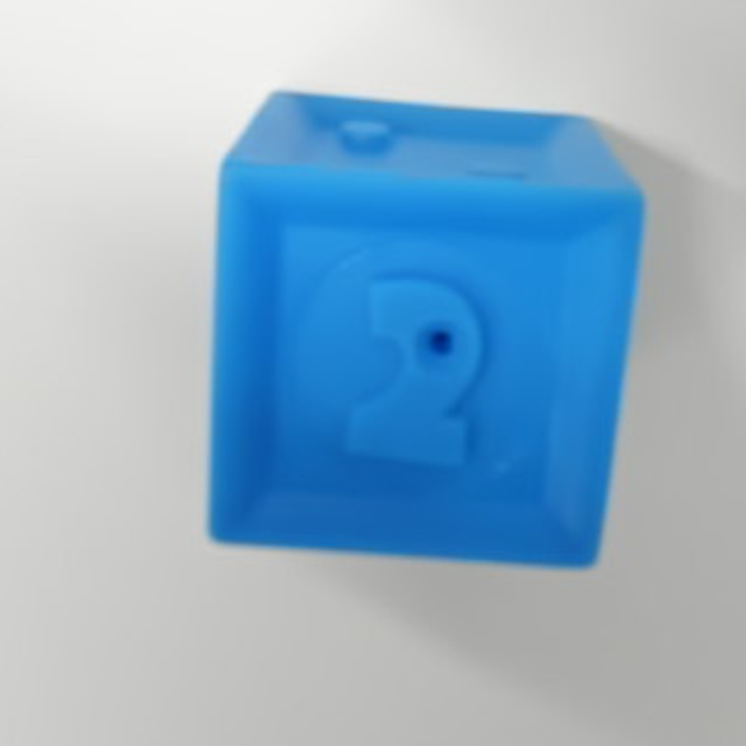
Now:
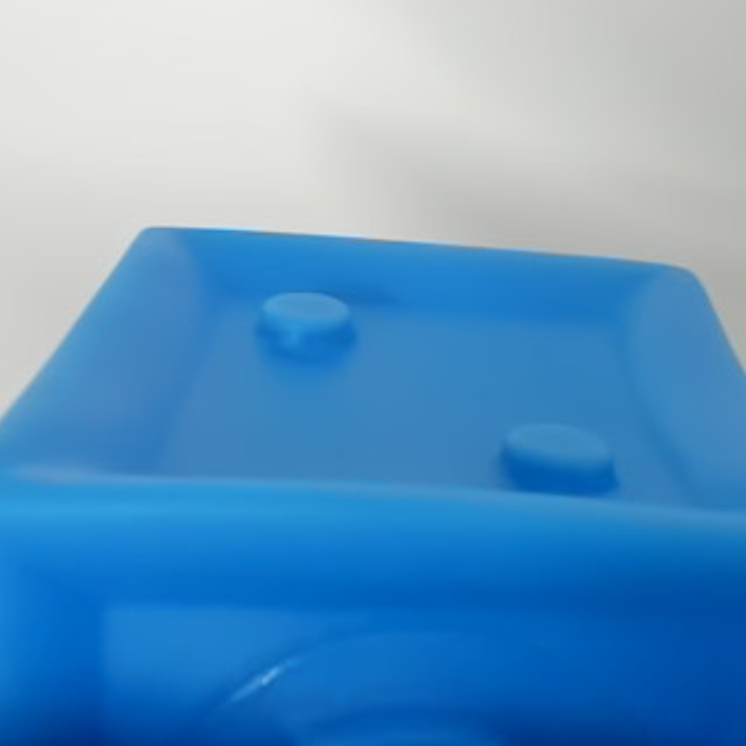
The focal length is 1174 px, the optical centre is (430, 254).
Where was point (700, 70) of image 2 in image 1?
[694, 42]
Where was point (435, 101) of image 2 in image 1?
[449, 70]
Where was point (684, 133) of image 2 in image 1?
[679, 100]
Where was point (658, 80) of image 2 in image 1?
[656, 50]
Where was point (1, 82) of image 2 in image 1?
[50, 52]
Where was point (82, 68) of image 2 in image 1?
[125, 39]
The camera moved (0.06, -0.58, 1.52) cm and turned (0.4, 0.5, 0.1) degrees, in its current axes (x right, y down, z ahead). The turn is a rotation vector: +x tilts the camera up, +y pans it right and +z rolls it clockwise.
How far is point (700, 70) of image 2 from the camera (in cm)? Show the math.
Match in image 1: (694, 42)
Lens distortion: small
With the camera's turn undone = (694, 42) rotated by (-0.4, -0.5, -0.1) degrees = (683, 50)
Shift in y = 50 - 70 = -20 px
Pixels from centre = 50 - 254 = -204 px
Depth = (focal length × move down - pixels from centre × move ahead) / shift = (1174 × (-0.58) - (-204) × 1.52) / (-20) = (-680.92 - (-310.08)) / (-20) = -370.84 / (-20) = 18.5 cm
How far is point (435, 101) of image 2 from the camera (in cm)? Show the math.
Match in image 1: (449, 70)
Lens distortion: small
With the camera's turn undone = (449, 70) rotated by (-0.4, -0.5, -0.1) degrees = (438, 78)
Shift in y = 78 - 101 = -23 px
Pixels from centre = 78 - 254 = -176 px
Depth = (focal length × move down - pixels from centre × move ahead) / shift = (1174 × (-0.58) - (-176) × 1.52) / (-23) = (-680.92 - (-267.52)) / (-23) = -413.4 / (-23) = 18.0 cm
